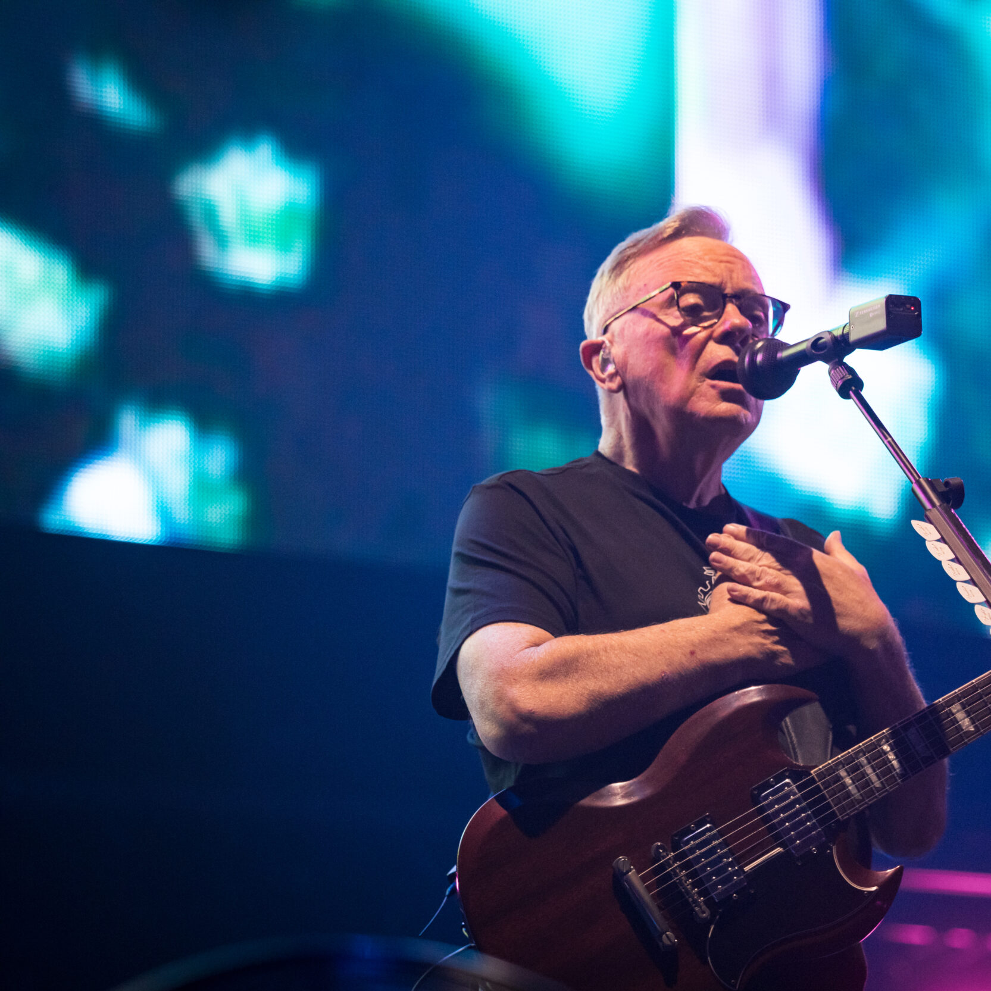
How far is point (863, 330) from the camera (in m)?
4.090
